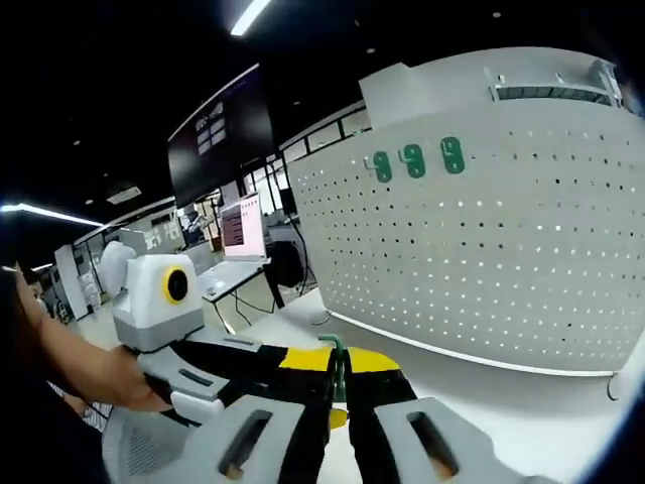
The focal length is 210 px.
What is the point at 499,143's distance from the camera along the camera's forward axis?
0.16 m

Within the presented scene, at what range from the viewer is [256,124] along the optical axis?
1.668ft

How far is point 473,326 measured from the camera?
10.04 inches

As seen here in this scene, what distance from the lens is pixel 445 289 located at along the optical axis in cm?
27.5

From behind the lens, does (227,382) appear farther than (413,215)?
No

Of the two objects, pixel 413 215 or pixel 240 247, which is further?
pixel 240 247

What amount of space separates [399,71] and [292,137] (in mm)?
3105

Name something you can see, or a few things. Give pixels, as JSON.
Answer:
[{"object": "hook", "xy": [340, 367]}]

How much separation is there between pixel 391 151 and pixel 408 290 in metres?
0.21

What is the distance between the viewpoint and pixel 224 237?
866 mm

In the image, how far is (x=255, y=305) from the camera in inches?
91.56

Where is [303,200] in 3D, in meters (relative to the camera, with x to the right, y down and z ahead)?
(-0.067, -0.101, 0.443)

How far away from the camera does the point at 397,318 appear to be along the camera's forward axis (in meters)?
0.36

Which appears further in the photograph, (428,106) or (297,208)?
(428,106)

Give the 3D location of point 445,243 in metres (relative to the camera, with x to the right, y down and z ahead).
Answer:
(0.146, -0.005, 0.256)

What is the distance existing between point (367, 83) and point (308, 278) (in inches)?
112.10

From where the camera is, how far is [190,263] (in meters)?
0.14

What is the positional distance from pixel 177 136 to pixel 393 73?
2761 millimetres
